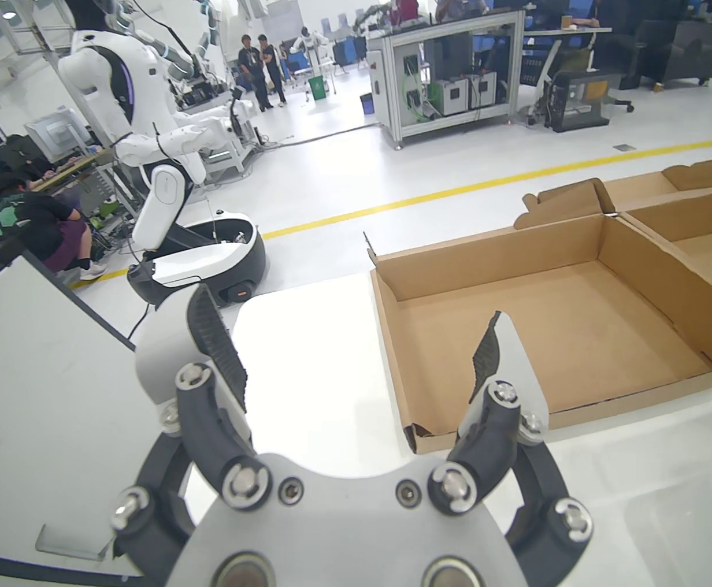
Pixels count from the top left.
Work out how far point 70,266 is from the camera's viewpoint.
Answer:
Close to 2.125 metres.
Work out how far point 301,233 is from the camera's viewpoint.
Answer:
Close to 2.031 metres.
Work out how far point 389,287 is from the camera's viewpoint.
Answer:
Close to 0.385 metres.
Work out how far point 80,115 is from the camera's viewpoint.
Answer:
Close to 3.080 metres.
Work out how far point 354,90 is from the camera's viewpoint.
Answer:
Close to 5.114 metres.
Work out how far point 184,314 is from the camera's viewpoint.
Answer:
Close to 0.085 metres.
